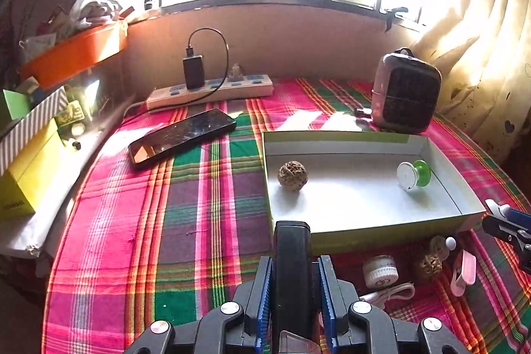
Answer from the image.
In a photo editor, should I drag the walnut near 292,175 left or right to bring it horizontally closer to the power strip near 211,92?
A) right B) left
B
If the green-and-white spool near 413,175 is struck on the side facing away from the power strip near 211,92, which way does it get knocked from the camera's view, right or left?
A) left B) right
A
Where would you grab the shallow white box near 370,236, its left or right side, to pull it out toward the nearest side edge of the image?
A) right B) left
A
If you tore the picture into two strips with a vertical tear separating the walnut near 292,175 from the green-and-white spool near 413,175, which strip would the green-and-white spool near 413,175 be on, the left or right strip?
A) left B) right
B
Is the pixel column number of the phone near 182,136 lower than that of the image's centre column?
A) no B) yes
B
Would it be wrong to say the phone near 182,136 is in the left half of the picture?
A) yes B) no
B
